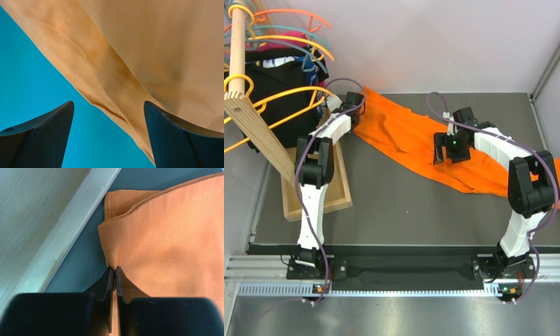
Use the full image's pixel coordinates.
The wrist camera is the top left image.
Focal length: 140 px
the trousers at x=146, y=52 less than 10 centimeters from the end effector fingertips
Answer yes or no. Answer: yes
